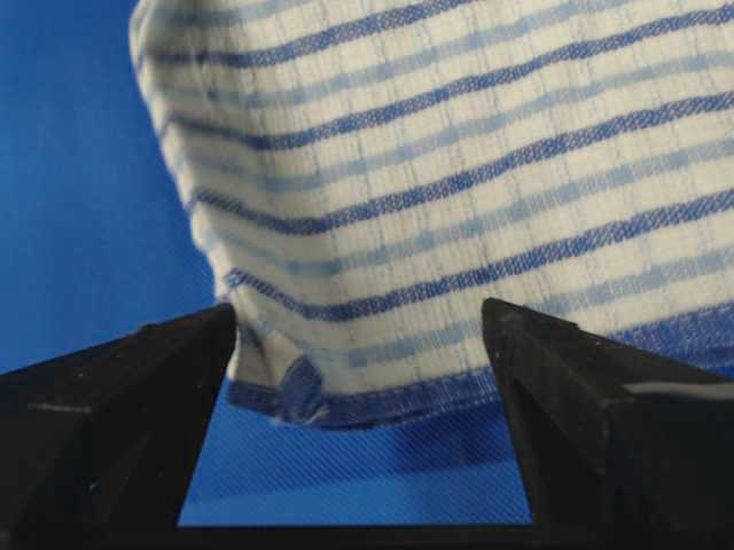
The spot at <343, 384> sits 191 millimeters from the camera.
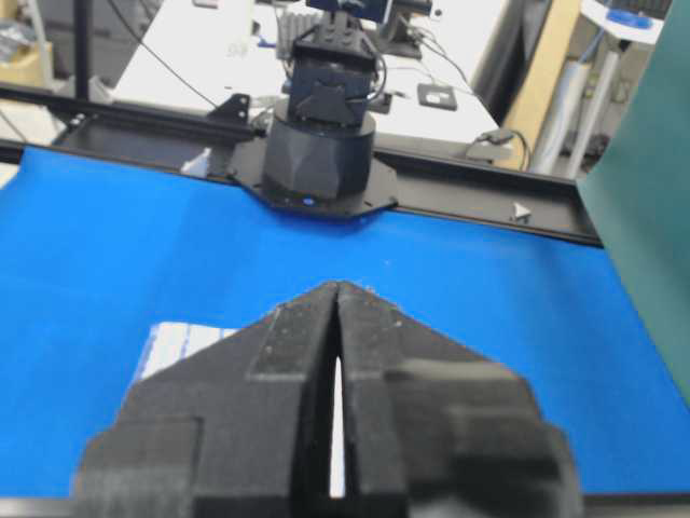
The spot at <670, 365> sits 628 millimeters from the camera.
